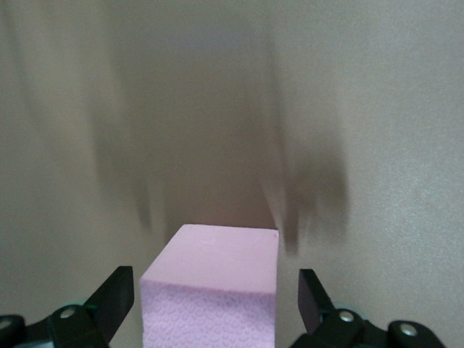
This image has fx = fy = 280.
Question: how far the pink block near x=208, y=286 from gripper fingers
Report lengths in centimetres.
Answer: 5.3

